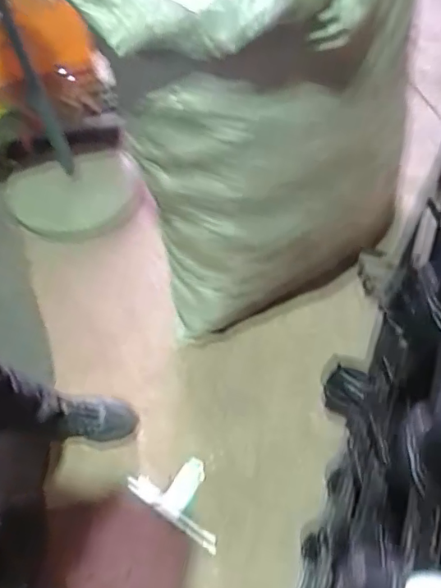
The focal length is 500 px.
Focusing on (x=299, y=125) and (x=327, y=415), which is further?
(x=327, y=415)

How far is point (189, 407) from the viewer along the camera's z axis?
54.14 inches

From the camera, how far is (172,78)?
2.934 ft

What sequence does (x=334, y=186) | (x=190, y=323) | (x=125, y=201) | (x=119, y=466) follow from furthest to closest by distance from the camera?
(x=125, y=201) > (x=190, y=323) > (x=119, y=466) > (x=334, y=186)

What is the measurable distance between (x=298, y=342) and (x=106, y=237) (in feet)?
2.299

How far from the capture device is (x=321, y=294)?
1.565 metres

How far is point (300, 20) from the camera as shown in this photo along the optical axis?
0.790 m

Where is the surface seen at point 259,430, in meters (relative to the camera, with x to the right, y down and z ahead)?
(0.104, 0.356, 1.322)

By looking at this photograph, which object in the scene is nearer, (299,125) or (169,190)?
(299,125)

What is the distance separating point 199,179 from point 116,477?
0.743 m

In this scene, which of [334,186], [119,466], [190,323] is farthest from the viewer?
[190,323]

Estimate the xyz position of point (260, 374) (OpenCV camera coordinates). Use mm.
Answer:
(112, 223, 1399)

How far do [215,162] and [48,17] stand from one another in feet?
3.860

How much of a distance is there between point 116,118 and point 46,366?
897 millimetres

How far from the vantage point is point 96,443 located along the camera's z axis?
50.18 inches

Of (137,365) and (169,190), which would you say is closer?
(169,190)

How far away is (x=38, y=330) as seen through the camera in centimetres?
148.3

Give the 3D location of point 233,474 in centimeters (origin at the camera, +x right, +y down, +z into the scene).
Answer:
(3.4, 45.7, 129.3)

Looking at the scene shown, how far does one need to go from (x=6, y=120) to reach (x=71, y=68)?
1.027ft

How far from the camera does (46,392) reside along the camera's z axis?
117.2 cm

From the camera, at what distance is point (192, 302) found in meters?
1.348

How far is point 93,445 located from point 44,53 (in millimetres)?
1247

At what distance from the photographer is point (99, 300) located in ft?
4.981
